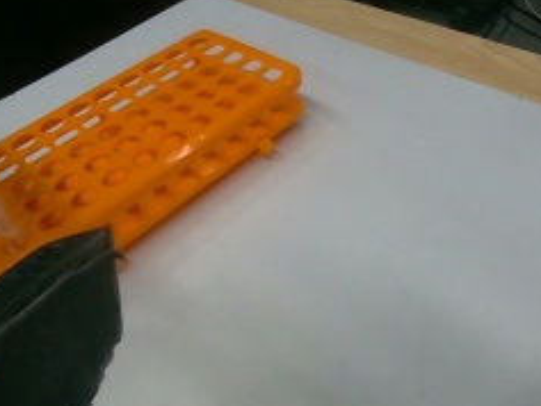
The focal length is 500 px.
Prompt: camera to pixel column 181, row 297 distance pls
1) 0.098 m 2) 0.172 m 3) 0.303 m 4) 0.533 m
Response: 3)

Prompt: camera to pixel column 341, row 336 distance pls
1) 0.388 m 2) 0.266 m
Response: 2)

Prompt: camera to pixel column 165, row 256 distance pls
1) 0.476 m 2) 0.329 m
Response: 2)

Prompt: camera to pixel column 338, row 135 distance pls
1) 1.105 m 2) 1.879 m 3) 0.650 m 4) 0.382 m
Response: 4)

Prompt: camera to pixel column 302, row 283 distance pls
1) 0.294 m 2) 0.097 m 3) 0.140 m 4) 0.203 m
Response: 1)

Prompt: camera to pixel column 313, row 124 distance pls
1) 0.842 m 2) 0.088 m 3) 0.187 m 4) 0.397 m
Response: 4)

